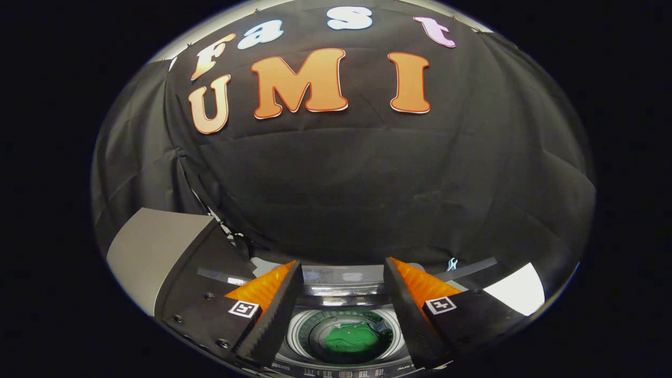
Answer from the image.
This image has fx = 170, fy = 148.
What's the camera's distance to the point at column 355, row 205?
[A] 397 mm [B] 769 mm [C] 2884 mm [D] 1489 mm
[B] 769 mm
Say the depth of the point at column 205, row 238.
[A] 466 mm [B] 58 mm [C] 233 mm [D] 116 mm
[C] 233 mm
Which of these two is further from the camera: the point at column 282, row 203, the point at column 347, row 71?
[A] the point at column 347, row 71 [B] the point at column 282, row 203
[B] the point at column 282, row 203
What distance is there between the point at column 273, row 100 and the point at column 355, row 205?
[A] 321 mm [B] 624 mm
[B] 624 mm
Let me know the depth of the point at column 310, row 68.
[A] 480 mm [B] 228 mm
[A] 480 mm
